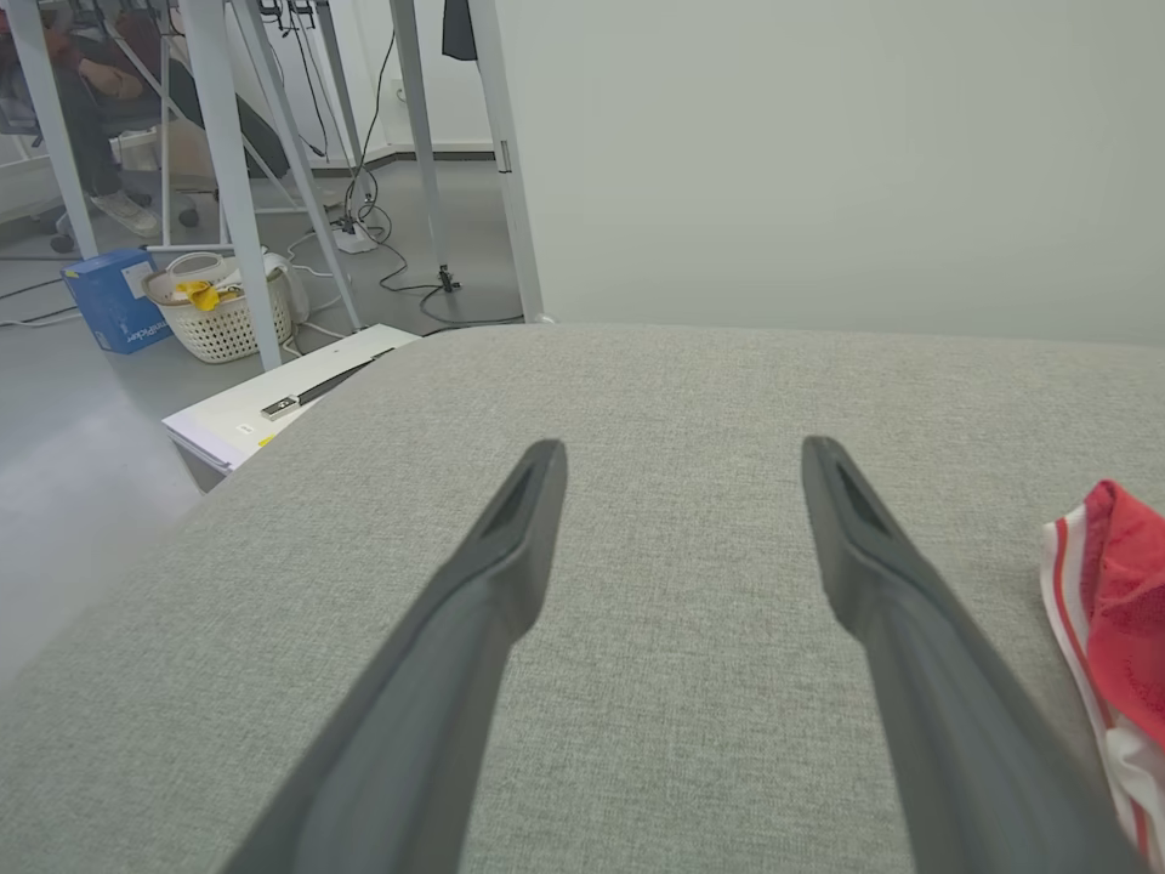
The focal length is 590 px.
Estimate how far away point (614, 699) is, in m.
0.199
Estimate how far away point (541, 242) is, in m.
0.573
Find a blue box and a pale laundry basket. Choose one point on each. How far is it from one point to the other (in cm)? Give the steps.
Blue box: at (124, 319), depth ~ 127.9 cm
Pale laundry basket: at (216, 335), depth ~ 120.5 cm
Gap across the image ~ 28.1 cm
Depth gap = 127.9 - 120.5 = 7.4 cm
Straight-line distance = sqrt(gap across the image**2 + depth gap**2) = sqrt(28.1**2 + 7.4**2) = 29.1 cm
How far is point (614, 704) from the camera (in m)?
0.198
